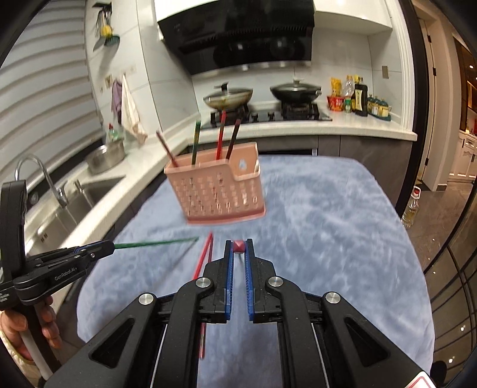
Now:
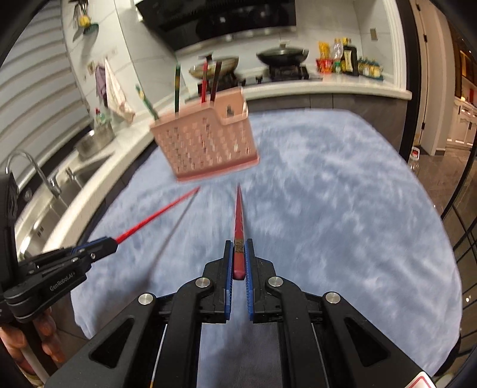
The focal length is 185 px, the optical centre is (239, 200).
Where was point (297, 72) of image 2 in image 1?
[308, 110]
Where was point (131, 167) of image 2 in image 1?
[142, 195]
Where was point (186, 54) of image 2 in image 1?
[202, 79]
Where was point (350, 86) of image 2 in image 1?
[358, 128]
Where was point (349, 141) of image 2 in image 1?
[350, 197]
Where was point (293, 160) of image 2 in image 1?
[296, 217]
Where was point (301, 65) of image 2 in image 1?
[313, 102]
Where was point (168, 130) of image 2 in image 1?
[183, 179]
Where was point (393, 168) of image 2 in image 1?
[387, 228]
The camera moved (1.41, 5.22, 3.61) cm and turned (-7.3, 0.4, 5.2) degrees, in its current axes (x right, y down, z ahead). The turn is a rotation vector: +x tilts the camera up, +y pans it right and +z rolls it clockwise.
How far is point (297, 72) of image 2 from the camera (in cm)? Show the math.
In image 1: (308, 110)
Lens distortion: too large to triangulate
Estimated depth: about 85.5 cm
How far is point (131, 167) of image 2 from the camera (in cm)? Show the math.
In image 1: (142, 195)
Lens distortion: too large to triangulate
Estimated depth: about 56.0 cm
